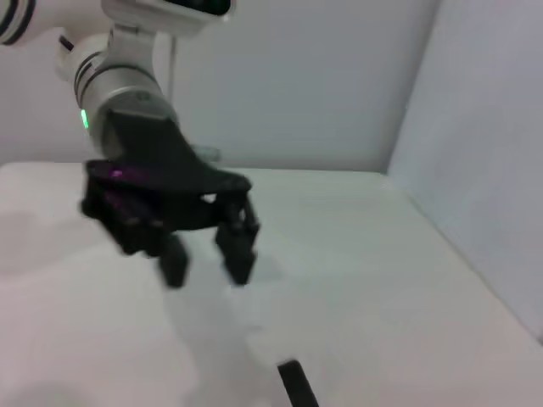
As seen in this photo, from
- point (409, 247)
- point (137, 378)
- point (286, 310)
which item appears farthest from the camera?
point (409, 247)

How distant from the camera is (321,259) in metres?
0.625

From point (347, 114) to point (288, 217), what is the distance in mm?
210

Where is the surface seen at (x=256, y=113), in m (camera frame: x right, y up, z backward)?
(-0.031, 0.136, -0.756)

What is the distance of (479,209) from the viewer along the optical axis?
646mm

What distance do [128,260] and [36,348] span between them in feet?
0.459

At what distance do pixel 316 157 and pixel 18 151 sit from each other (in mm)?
431

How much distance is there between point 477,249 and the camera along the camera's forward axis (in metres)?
0.651

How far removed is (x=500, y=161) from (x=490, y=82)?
3.86 inches

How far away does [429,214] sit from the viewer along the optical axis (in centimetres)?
74.3

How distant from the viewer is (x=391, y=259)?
2.125ft

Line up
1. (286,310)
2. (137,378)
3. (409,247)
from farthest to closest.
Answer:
(409,247) → (286,310) → (137,378)

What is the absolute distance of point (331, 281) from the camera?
0.593 metres

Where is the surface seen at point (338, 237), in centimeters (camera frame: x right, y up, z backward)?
(7.9, -4.2, -66.7)

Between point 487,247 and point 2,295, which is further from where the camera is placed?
point 487,247

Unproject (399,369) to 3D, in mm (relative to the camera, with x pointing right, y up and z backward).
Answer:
(118, -159, -501)

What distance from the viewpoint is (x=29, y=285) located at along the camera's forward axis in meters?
0.515

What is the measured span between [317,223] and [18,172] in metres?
0.397

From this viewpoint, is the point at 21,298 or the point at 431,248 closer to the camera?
the point at 21,298

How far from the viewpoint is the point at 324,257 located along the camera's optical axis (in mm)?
629

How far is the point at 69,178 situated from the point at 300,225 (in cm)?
31.2

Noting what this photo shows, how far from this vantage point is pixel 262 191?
28.93 inches

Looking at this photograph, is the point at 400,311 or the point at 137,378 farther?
the point at 400,311
